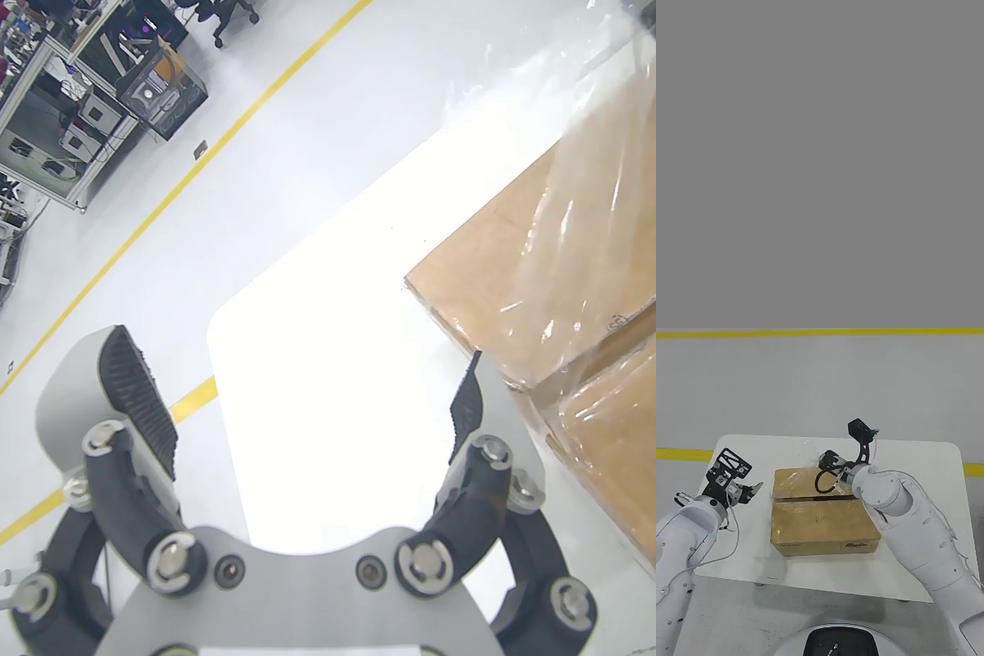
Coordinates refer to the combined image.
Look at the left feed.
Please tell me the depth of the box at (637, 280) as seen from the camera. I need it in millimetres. 180
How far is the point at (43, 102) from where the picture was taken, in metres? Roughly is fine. 2.54
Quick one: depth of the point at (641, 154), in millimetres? 195
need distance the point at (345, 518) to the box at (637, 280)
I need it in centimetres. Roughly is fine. 35
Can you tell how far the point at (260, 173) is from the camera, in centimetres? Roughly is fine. 172
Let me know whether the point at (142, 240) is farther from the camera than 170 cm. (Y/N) Y
